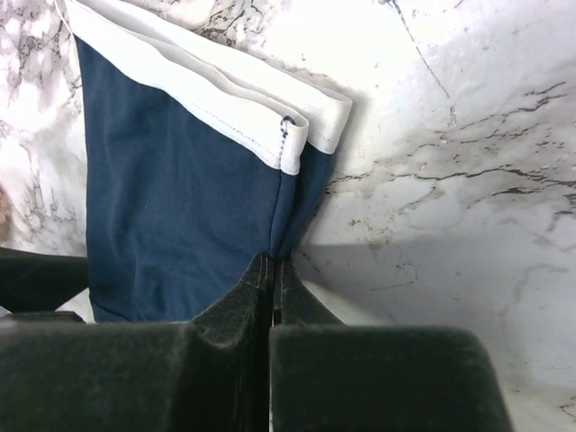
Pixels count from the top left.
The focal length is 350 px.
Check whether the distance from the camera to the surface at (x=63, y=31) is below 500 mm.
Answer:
Yes.
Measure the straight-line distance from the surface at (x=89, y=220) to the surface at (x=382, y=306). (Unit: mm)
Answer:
198 mm.
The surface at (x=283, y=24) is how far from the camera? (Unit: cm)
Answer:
11.5 cm.
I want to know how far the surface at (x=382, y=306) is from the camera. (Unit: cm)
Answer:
13.2 cm.
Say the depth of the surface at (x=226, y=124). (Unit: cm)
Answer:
12.8 cm.
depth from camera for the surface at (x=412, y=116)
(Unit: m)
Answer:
0.101 m.
